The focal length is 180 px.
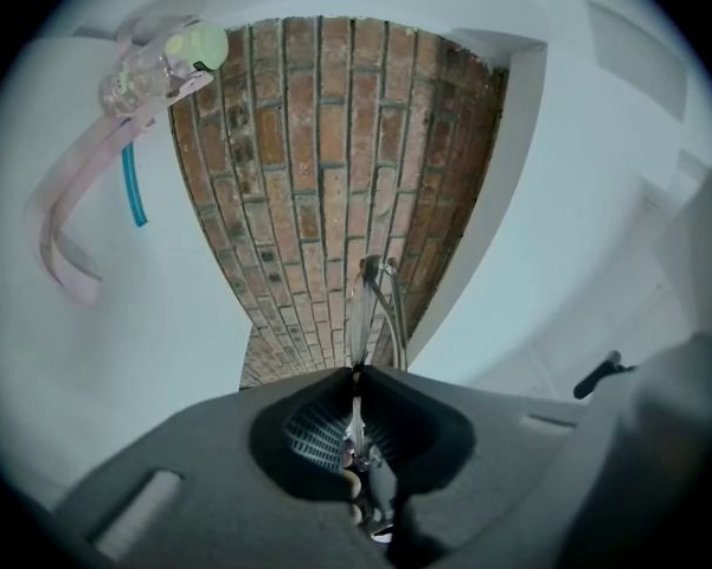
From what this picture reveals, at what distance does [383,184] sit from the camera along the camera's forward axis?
1.214ft

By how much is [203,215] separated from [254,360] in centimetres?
82.2

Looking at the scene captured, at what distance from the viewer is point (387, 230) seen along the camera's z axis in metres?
0.460

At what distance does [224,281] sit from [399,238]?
0.522 meters

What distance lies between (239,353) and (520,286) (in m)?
0.985

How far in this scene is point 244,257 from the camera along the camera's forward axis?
17.02 inches

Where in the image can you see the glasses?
(360, 318)

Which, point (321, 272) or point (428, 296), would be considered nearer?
point (321, 272)

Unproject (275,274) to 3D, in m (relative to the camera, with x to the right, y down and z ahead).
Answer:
(-0.233, -0.029, 0.492)

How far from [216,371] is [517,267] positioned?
0.891 metres

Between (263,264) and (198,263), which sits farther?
(263,264)

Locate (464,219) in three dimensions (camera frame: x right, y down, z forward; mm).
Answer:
(325, -193, 467)

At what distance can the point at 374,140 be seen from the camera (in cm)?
30.1

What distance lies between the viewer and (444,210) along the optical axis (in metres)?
0.438

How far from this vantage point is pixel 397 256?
0.529 metres

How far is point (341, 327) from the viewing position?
76.6cm

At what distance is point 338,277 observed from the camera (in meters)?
0.548

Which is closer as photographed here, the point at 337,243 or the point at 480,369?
the point at 337,243
